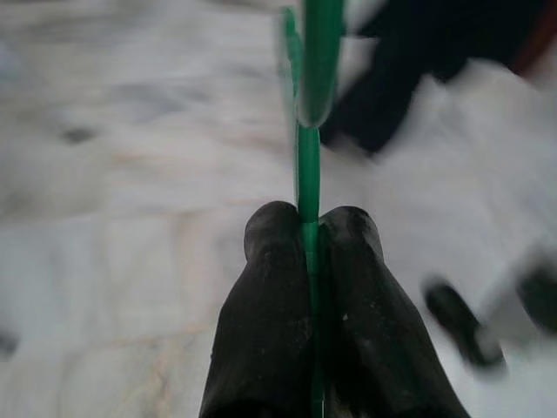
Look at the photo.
depth to point (389, 276): 6.9cm
point (112, 315) depth value: 68.9cm
excess range of point (510, 198) relative to point (140, 337): 11.8cm
point (201, 73) depth from viewpoint: 84.1cm
farther-by point (505, 226) vs point (298, 243): 68.5cm
range point (140, 337) to point (201, 73): 60.5cm
